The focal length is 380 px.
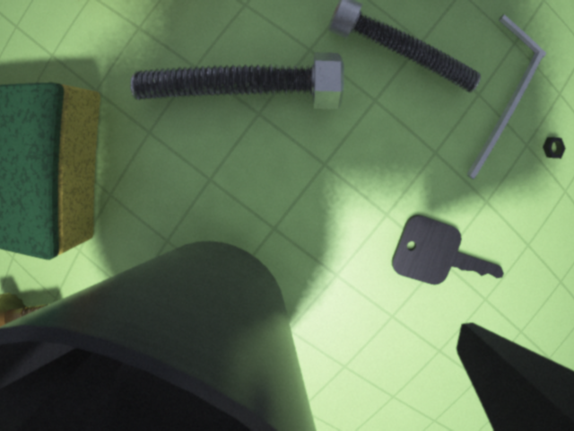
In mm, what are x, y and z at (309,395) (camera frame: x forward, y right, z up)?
(169, 11, -87)

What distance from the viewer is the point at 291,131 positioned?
146 mm

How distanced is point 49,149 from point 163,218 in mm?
57

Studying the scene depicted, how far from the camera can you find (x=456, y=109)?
0.467 feet

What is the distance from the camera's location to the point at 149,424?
122 mm

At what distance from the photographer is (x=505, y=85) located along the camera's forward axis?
0.456 feet

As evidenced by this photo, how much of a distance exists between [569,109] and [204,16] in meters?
0.171

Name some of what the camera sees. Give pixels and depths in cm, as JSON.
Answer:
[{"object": "cup", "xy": [171, 334], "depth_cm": 5.9}, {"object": "bolt", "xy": [246, 81], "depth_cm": 13.0}, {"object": "sponge", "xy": [6, 165], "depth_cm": 11.6}, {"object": "nut", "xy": [549, 147], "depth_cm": 13.8}, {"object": "hex key", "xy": [514, 98], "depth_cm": 13.7}]

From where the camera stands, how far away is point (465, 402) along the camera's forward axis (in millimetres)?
169

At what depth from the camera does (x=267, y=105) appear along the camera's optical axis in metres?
0.145

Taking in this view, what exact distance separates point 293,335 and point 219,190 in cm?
7.1

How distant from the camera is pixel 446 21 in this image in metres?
0.135

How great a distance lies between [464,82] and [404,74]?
25 millimetres

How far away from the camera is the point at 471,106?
5.58 inches

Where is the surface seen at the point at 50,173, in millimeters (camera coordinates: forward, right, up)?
(117, -85, 15)
